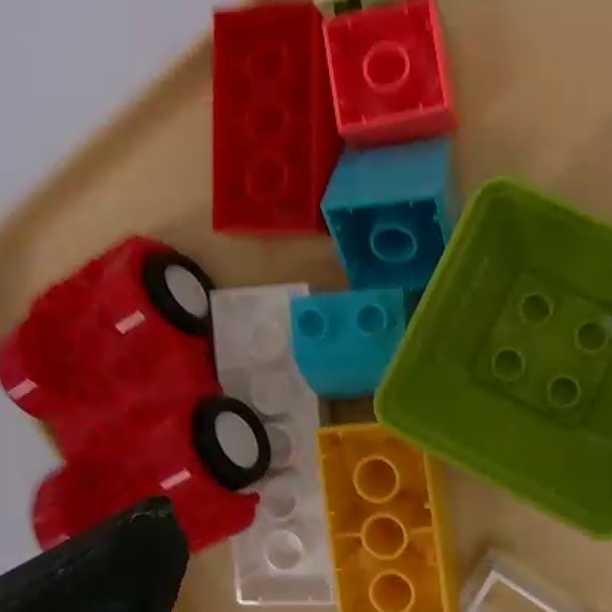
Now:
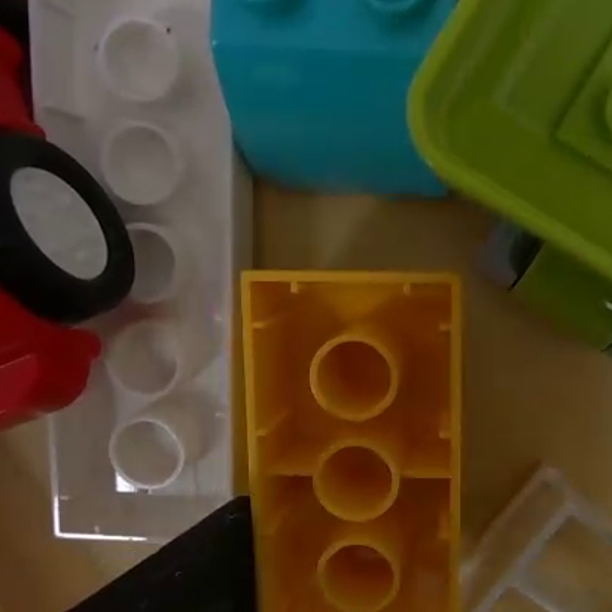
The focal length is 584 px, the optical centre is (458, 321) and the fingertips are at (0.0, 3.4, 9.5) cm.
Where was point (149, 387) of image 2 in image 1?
[283, 513]
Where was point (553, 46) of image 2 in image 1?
[462, 333]
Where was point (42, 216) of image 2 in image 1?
[229, 437]
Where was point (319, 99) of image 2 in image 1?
[347, 373]
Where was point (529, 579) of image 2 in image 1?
out of view
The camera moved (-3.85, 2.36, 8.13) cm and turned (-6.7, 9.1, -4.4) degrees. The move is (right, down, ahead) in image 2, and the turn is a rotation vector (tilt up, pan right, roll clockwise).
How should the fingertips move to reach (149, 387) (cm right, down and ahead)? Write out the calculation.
In image 1: (283, 513)
Lens distortion: too large to triangulate
Estimated depth: about 10.1 cm
Right of the camera = (x - centre x) * depth / focal length = (149 - 458) * 10.1 / 584 = -5.3 cm
Down from the camera = (y - centre y) * depth / focal length = (387 - 321) * 10.1 / 584 = 1.1 cm
Offset = (right, down, depth) - fingertips = (-5.3, 1.1, 10.1) - (0.0, 3.4, 9.5) = (-5.3, -2.3, 0.6) cm
Would the fingertips close on that exact spot? no
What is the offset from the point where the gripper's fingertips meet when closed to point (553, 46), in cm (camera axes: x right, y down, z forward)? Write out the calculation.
In image 1: (462, 333)
Lens distortion: small
Corrected for the turn = (462, 333) rotated by (6.7, -9.1, 4.4) degrees = (370, 261)
Parallax in y = 261 - 46 = 215 px
Pixels from centre = 261 - 321 = -60 px
Depth = (focal length * move down - pixels from centre * move ahead) / parallax = (584 * 2.36 - (-60) * 8.13) / 215 = (1378.24 - (-487.8)) / 215 = 1866.04 / 215 = 8.7 cm
Right of the camera = (x - centre x) * depth / focal length = (553 - 458) * 8.7 / 584 = 1.4 cm
Down from the camera = (y - centre y) * depth / focal length = (46 - 321) * 8.7 / 584 = -4.1 cm
Offset = (right, down, depth) - fingertips = (1.4, -4.1, 8.7) - (0.0, 3.4, 9.5) = (1.4, -7.5, -0.8) cm
Would the fingertips close on that exact spot? no
